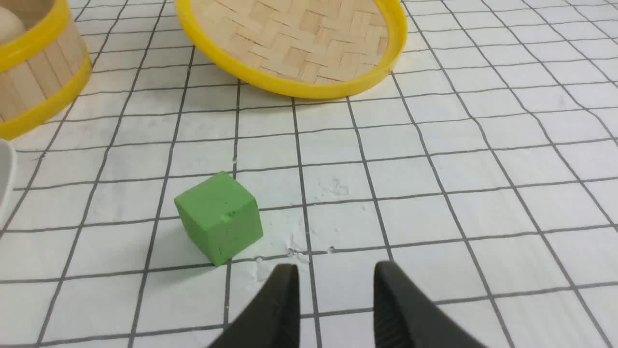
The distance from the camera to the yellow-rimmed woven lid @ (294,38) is 41.8 cm.
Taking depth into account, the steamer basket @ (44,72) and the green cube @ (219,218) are 23.3 cm apart.
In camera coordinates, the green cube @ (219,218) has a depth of 23.8 cm.
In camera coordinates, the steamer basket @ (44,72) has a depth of 35.7 cm.
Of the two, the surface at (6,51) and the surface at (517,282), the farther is the surface at (6,51).
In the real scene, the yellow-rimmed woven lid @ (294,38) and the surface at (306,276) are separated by 25.4 cm, point to point.
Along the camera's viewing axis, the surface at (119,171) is 32.1 cm out.
